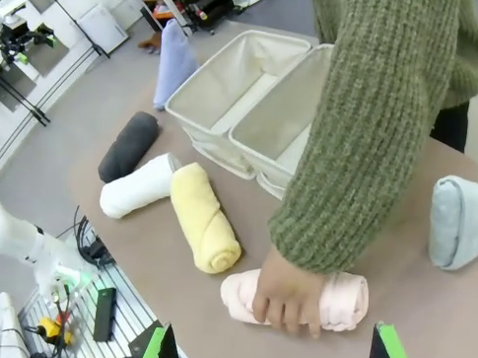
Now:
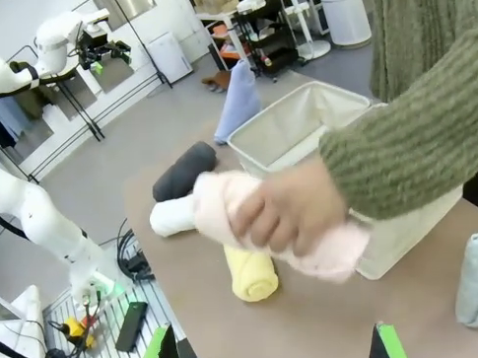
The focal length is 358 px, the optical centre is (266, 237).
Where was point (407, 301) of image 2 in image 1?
[377, 250]
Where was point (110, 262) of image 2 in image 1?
[72, 252]
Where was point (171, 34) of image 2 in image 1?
[101, 4]
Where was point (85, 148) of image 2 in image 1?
[32, 136]
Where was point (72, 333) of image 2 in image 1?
[49, 334]
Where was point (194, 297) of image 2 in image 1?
[158, 277]
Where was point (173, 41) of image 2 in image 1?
[105, 12]
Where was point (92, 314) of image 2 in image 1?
[64, 309]
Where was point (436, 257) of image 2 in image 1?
[401, 200]
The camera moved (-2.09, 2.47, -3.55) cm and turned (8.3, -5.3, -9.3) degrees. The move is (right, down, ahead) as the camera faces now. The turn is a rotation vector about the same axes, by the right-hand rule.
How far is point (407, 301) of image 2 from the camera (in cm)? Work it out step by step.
Same point in image 1: (377, 250)
Lens distortion: too large to triangulate
Estimated depth ≈ 57.1 cm
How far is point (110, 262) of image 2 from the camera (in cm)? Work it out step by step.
Same point in image 1: (72, 252)
Lens distortion: too large to triangulate
Estimated depth ≈ 105.2 cm
